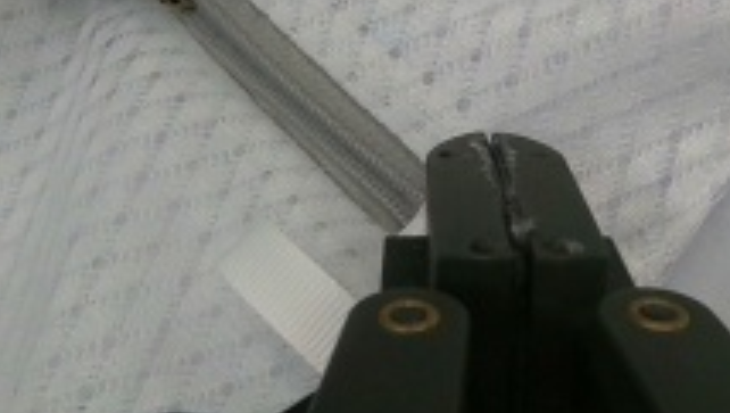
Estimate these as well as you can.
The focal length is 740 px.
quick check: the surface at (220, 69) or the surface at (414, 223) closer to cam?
the surface at (414, 223)
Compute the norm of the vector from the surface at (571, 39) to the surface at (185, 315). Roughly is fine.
8 cm
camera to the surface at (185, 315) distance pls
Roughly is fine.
12 cm
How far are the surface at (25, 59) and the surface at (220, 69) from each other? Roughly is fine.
4 cm
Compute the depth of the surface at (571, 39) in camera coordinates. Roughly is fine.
12 cm
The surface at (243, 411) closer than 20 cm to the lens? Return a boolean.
true
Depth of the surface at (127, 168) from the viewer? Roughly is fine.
13 cm
